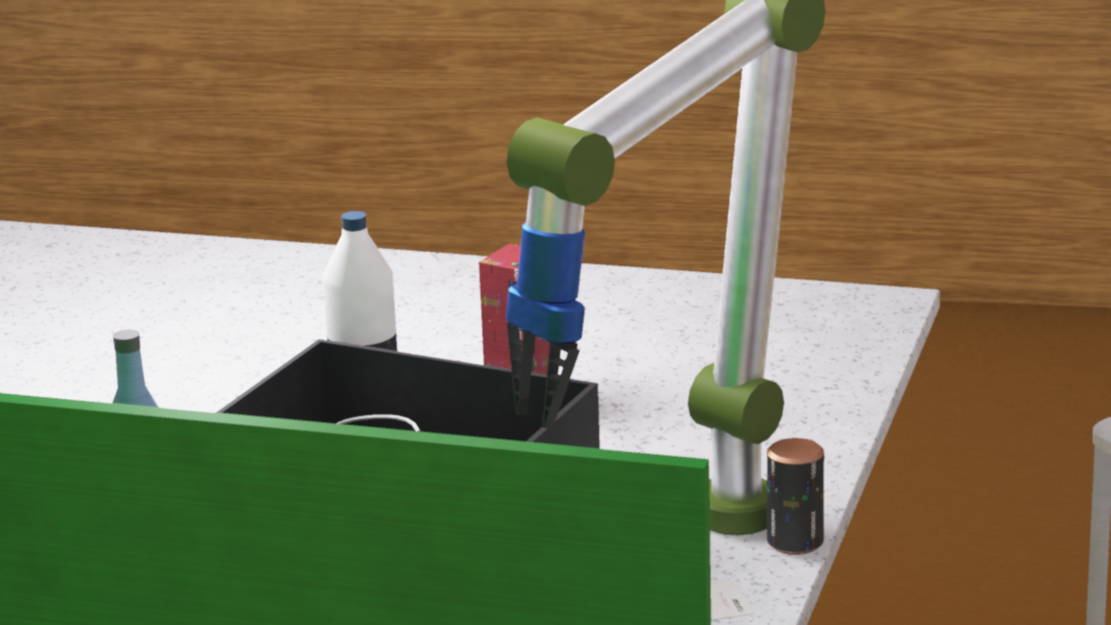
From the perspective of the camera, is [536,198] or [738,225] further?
[738,225]

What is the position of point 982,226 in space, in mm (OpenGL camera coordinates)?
(906, 181, -5554)

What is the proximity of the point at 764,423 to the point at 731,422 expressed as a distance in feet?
0.144

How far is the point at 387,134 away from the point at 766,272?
2.828m

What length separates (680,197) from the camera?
18.566 feet

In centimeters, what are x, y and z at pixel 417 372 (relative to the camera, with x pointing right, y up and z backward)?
(-16.8, -7.3, -317.6)

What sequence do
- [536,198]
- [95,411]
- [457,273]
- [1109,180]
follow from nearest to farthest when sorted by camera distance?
[95,411]
[536,198]
[457,273]
[1109,180]

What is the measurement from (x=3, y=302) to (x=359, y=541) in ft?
5.126

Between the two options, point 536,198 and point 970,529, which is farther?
point 970,529

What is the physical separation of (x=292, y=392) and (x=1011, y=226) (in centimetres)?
270.4

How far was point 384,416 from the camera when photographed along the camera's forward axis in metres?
3.164

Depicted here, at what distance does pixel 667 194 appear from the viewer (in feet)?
18.576

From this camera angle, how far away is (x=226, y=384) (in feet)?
11.606

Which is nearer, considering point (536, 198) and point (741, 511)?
point (536, 198)

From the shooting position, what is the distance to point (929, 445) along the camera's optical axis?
4.958 meters

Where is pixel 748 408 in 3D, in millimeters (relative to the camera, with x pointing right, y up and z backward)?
(222, -110, -3011)

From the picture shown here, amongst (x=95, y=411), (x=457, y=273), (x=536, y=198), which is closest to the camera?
(x=95, y=411)

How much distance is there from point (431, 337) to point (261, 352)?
23.8 cm

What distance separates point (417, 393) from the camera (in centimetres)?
318.8

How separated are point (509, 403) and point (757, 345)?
319mm

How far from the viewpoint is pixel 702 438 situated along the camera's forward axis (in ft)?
10.911

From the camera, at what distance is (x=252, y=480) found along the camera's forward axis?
8.028ft

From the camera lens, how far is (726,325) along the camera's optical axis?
301.4cm
